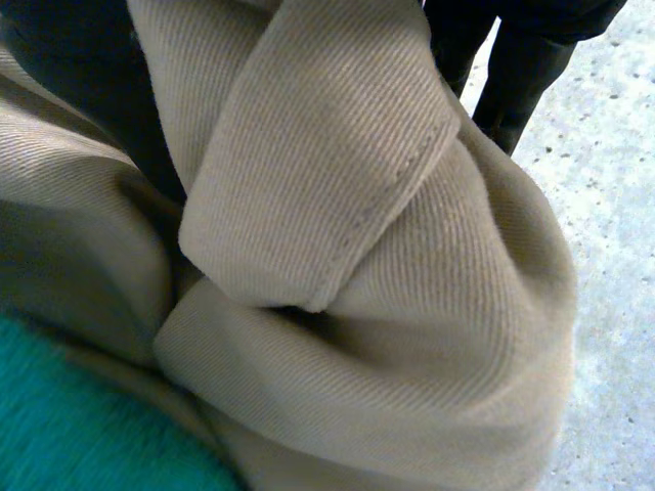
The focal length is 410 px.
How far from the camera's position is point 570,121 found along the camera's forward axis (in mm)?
484

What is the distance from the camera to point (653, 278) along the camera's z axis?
1.452 ft

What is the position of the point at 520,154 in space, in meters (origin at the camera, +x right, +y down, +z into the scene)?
(0.235, -0.104, 0.480)

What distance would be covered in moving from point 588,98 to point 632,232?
6.72 inches

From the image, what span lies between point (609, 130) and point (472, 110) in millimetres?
164

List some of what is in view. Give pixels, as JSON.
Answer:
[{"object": "tan cloth", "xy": [338, 205]}, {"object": "green cloth", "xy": [82, 419]}]

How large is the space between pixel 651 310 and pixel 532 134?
235 millimetres

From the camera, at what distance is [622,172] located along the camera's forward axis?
1.536ft

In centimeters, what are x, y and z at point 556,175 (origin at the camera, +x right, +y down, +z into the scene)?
(27.4, -7.9, 47.2)

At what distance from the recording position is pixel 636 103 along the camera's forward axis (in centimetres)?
48.4

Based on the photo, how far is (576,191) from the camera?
0.467 metres

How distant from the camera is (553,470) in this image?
41.1 cm

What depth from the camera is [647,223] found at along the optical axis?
17.91 inches

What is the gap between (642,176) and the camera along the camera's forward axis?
46.6 cm

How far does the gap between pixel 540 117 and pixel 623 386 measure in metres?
0.316
